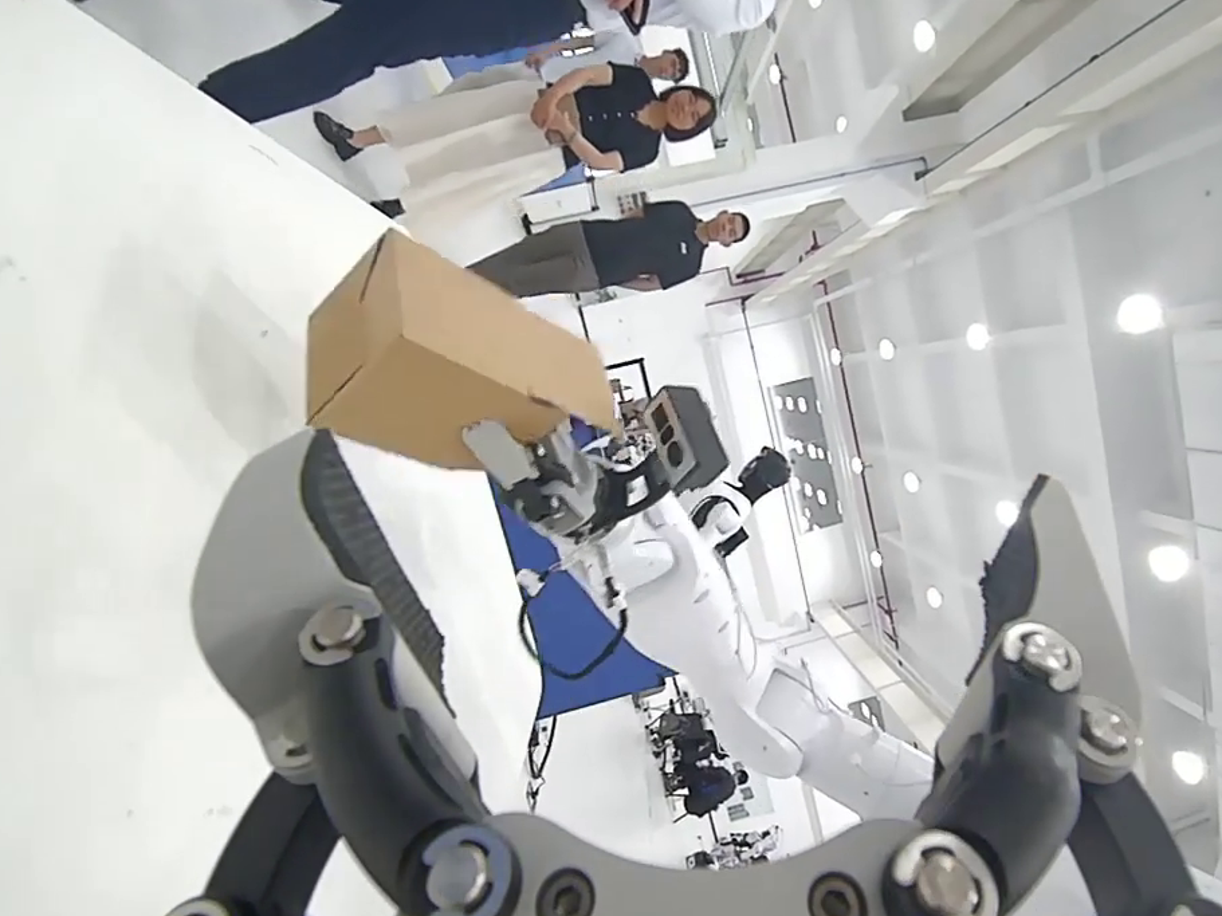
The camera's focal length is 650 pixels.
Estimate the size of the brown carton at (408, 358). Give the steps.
Physical span: about 14.4 cm
Opposite edges: (318, 306), (542, 436)
Apparent span = sqrt((542 - 318)^2 + (436 - 306)^2) = 259 px
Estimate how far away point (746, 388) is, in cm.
740.4
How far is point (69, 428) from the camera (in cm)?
22.4
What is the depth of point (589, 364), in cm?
45.1
